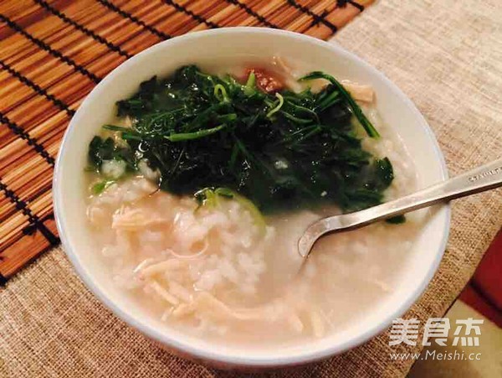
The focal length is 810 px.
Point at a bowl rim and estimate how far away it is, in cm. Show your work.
Pixel: (210, 352)
Endpoints: (56, 211), (448, 231)
Span in pixels = sqrt((448 - 56)^2 + (231 - 211)^2) = 393 px
Physical span: about 13.8 cm
Depth = focal length * physical span / span in pixels = 810 * 13.8 / 393 = 28.4 cm
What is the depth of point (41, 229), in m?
0.36
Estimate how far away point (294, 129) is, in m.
0.36
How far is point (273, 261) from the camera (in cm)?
33.3
